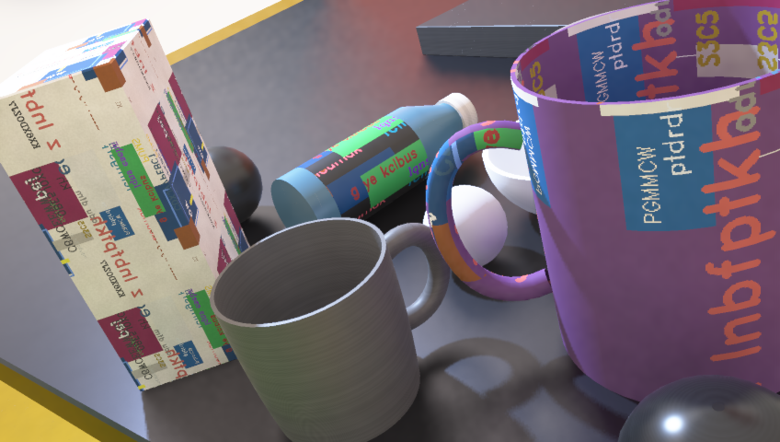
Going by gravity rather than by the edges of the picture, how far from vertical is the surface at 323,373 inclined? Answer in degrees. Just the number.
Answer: 2
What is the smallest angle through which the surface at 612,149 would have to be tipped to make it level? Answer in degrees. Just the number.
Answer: 90
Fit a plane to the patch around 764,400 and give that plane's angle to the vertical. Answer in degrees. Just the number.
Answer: 63
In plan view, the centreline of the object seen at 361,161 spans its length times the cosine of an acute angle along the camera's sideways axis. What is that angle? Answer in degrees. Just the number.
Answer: 42
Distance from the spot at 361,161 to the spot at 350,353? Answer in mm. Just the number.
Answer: 178
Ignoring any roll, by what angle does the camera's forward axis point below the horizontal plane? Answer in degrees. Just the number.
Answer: 28
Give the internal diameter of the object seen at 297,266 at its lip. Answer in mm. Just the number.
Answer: 68
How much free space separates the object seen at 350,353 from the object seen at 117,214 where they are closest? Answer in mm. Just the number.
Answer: 30
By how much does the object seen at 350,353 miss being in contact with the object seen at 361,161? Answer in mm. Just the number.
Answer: 78
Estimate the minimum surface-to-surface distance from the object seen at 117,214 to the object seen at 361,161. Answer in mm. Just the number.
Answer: 24
